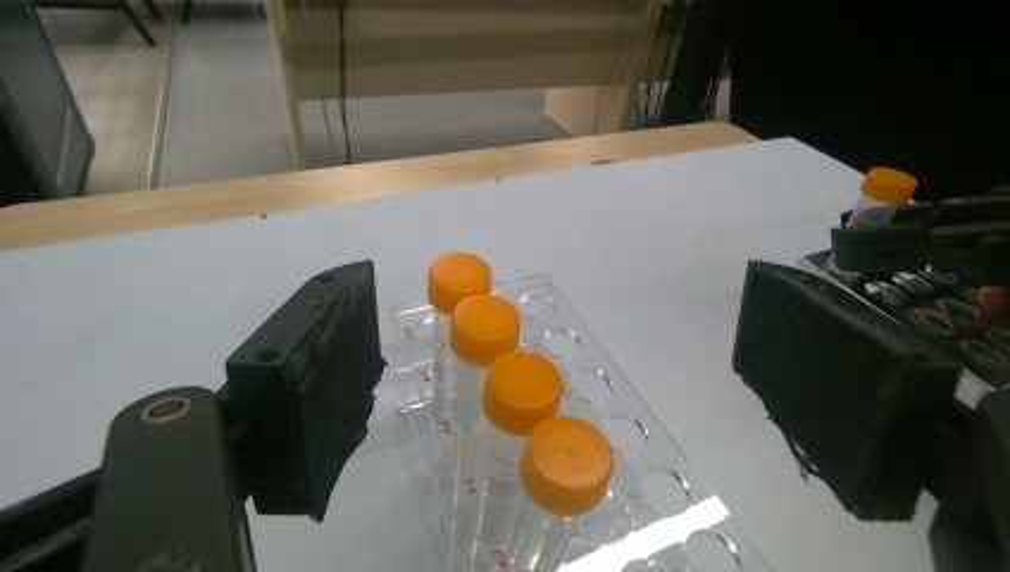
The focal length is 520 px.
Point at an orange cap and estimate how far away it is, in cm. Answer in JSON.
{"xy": [565, 465], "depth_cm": 11.8}
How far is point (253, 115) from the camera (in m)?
2.175
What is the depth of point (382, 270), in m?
0.357
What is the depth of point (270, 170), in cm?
183.0
